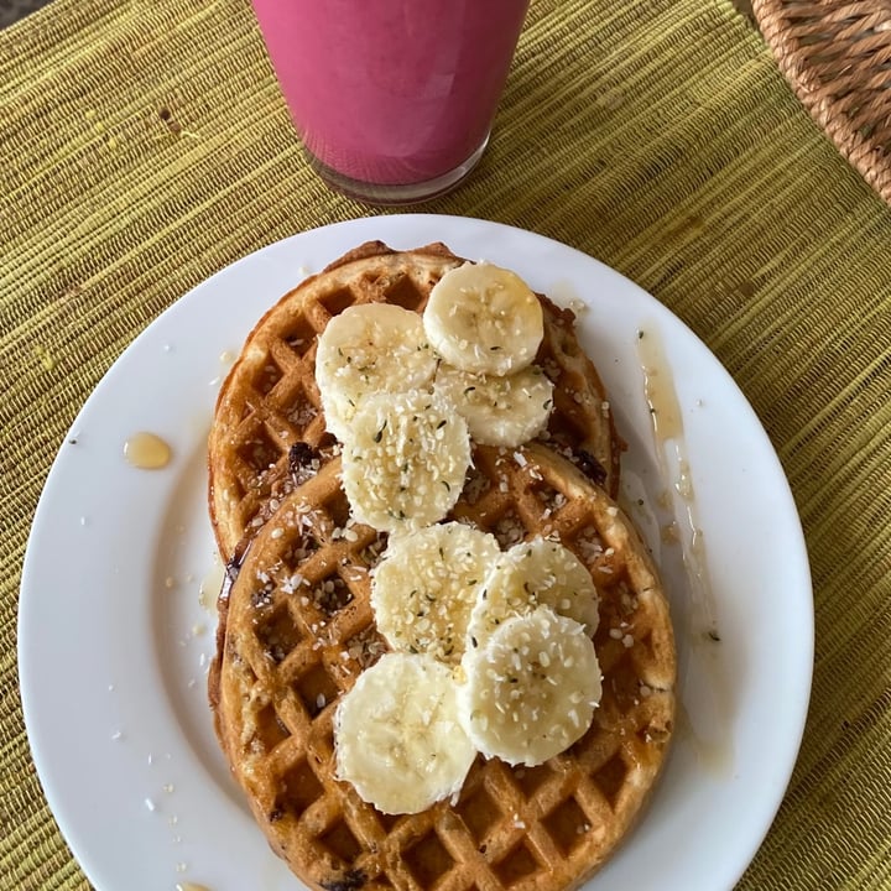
Input: Hey, which is nearer the camera, the banana slice at 402,735 or point 572,265?
Output: the banana slice at 402,735
Input: the waffle at 291,394 further than 600 millimetres from cam
Output: no
Input: the depth at point 766,735? Don't use digits.
Output: three hundred fifty-seven millimetres
Input: Estimate the camera's range to point 869,566. Don't use digits.
Output: three hundred ninety-nine millimetres
Input: What's the camera's distance to point 605,621? Don't use digits.
Output: three hundred fifty-three millimetres
